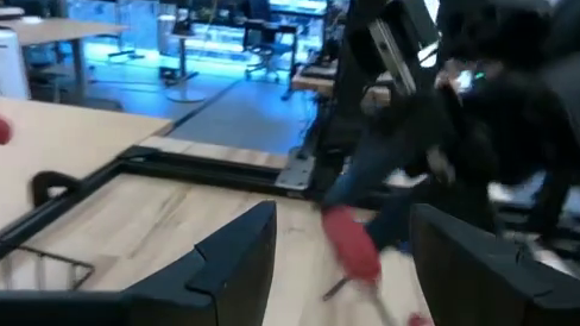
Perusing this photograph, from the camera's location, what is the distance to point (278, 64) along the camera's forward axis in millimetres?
4476

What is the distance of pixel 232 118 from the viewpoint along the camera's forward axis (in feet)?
11.40

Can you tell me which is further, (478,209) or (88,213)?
(88,213)

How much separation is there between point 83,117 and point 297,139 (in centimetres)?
209.0

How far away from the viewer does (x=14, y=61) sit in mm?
1409

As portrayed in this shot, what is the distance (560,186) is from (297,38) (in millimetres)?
4033

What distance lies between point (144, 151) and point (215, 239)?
2.361ft

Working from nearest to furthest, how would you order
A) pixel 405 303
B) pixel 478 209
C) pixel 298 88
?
1. pixel 478 209
2. pixel 405 303
3. pixel 298 88

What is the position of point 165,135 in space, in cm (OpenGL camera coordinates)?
(-32.4, 7.4, -102.2)

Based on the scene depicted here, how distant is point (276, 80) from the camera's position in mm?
4596

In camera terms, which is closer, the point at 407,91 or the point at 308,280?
the point at 407,91

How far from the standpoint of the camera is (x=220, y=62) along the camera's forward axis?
4491 millimetres

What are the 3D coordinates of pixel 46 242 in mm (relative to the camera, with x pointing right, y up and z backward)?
(-315, -102, -514)

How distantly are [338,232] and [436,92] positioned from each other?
0.09 m

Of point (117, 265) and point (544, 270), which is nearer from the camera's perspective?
point (544, 270)

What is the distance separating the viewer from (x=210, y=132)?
309.0cm

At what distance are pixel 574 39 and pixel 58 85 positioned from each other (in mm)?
4154

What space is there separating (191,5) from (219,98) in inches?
44.79

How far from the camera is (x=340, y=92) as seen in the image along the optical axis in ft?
1.89

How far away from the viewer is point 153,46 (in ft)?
14.45

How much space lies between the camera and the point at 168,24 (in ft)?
14.19

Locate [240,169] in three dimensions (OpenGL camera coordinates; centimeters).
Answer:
(-9.0, -1.2, -71.9)

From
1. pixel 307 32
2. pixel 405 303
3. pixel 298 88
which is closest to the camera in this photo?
pixel 405 303
